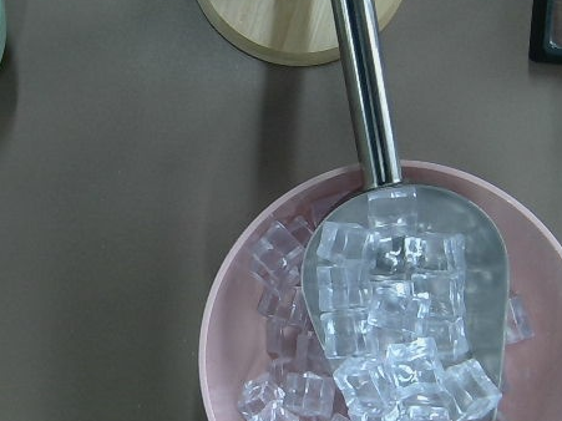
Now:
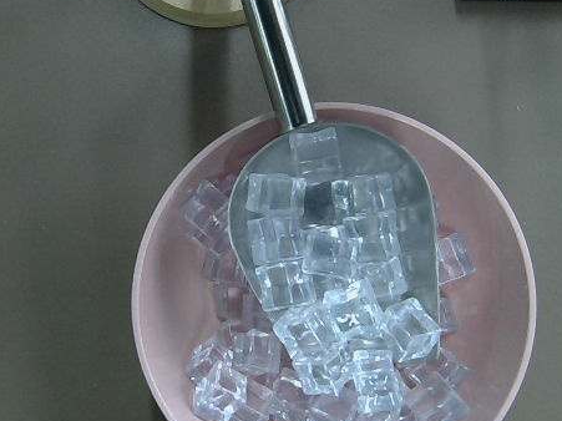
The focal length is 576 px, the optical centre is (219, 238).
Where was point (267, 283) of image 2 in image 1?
[330, 330]
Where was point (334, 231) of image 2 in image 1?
[402, 286]
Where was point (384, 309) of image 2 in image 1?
[445, 367]
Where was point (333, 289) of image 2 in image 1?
[396, 343]
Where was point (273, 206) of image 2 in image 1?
[345, 255]
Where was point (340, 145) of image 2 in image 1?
[419, 203]
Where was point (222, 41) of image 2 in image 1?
[295, 80]
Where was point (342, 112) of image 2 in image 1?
[425, 172]
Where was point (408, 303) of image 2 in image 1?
[468, 364]
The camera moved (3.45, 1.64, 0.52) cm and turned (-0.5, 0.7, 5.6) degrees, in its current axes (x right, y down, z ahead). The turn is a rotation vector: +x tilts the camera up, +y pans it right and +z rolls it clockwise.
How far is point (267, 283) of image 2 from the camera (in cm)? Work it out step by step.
Match in image 1: (330, 330)
Lens distortion: small
Without the rotation = (330, 330) rotated by (0.5, -0.7, -5.6) degrees = (331, 314)
Parallax in x = 331 − 267 = 64 px
Pixels from centre = 331 − 219 = 112 px
Depth = (focal length × move right − pixels from centre × move ahead) ÷ parallax = (576 × 3.45 − 112 × 0.52) ÷ 64 = (1987.2 − 58.24) ÷ 64 = 1928.96 ÷ 64 = 30.1 cm
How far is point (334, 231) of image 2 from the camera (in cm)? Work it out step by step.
Match in image 1: (402, 286)
Lens distortion: small
Without the rotation = (402, 286) rotated by (0.5, -0.7, -5.6) degrees = (398, 263)
Parallax in x = 398 − 334 = 64 px
Pixels from centre = 398 − 219 = 179 px
Depth = (focal length × move right − pixels from centre × move ahead) ÷ parallax = (576 × 3.45 − 179 × 0.52) ÷ 64 = (1987.2 − 93.08) ÷ 64 = 1894.12 ÷ 64 = 29.6 cm
